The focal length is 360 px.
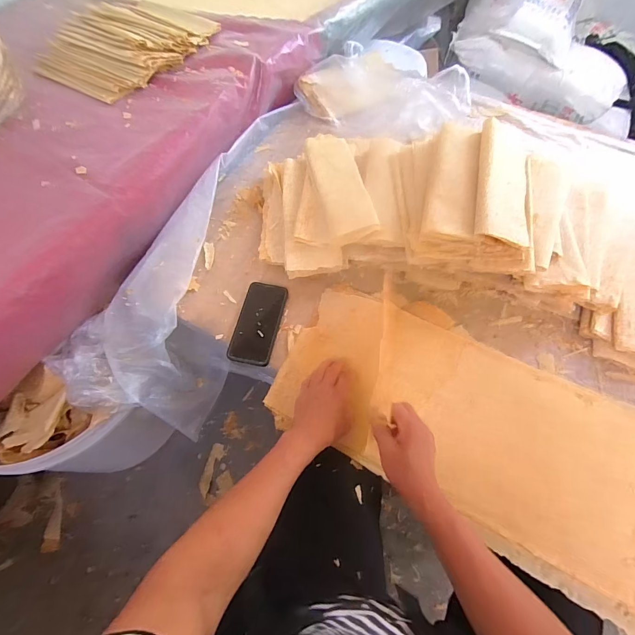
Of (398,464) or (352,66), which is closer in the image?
(398,464)

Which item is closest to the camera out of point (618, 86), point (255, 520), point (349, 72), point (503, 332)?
point (255, 520)

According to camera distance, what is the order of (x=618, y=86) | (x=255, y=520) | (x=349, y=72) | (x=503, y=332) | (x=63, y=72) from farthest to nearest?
(x=618, y=86)
(x=349, y=72)
(x=63, y=72)
(x=503, y=332)
(x=255, y=520)

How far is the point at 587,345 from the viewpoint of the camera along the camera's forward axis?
67.6cm

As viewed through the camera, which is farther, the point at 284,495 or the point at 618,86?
the point at 618,86

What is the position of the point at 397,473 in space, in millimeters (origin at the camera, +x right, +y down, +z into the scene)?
(97, 192, 443)

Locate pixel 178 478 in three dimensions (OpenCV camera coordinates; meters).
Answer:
(-0.397, 0.459, 1.011)

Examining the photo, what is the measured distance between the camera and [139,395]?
64.6 cm

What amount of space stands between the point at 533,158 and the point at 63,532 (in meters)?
1.432

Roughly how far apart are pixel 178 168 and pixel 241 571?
0.709 metres

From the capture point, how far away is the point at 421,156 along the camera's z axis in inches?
28.04

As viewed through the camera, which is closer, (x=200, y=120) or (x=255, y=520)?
(x=255, y=520)

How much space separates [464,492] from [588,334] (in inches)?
15.09

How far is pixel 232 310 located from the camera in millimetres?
685

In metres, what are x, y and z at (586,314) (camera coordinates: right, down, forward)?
(0.512, -0.006, 0.693)

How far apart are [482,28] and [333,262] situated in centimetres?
158.9

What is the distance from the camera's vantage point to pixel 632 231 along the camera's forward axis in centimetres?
75.2

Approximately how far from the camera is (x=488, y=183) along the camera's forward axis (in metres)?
0.645

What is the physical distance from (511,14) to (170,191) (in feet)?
5.535

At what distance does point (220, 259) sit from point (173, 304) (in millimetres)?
138

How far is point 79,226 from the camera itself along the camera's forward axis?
628 millimetres

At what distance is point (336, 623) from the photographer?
312mm

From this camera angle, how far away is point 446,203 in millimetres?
650
